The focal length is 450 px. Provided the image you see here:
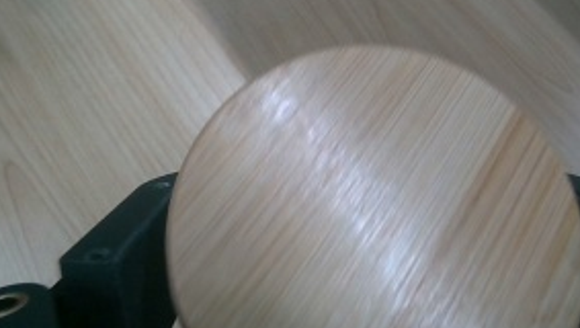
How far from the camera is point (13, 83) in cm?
26.2

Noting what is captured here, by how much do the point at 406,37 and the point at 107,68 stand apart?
0.18 meters

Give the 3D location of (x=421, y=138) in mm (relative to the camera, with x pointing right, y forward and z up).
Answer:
(23, 75, 4)

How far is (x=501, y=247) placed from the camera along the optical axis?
0.07 m

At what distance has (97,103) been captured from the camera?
25.8 centimetres

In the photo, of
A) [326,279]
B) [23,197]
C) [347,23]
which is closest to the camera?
[326,279]

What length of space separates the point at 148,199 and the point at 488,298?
0.206ft

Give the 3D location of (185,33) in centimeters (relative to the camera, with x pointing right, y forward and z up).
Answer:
(-6.2, 27.4, 7.8)

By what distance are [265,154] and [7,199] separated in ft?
0.71

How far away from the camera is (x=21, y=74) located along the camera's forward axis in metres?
0.26

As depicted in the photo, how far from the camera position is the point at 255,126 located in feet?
0.25

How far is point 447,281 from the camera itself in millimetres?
66

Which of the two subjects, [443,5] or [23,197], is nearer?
[23,197]

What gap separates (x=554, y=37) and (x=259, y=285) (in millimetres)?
290

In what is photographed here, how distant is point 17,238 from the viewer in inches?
9.13

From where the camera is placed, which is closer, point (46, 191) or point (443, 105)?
point (443, 105)

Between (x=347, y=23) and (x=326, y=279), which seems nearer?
(x=326, y=279)

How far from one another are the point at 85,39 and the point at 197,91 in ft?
0.25

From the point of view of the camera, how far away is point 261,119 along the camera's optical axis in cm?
7.7

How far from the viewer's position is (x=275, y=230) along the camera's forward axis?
0.229 ft

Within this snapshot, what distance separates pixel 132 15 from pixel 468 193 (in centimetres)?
25.9

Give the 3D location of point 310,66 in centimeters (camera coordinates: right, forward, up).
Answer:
(0.4, 8.0, 1.7)

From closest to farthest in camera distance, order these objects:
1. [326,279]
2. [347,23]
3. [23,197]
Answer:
[326,279] → [23,197] → [347,23]
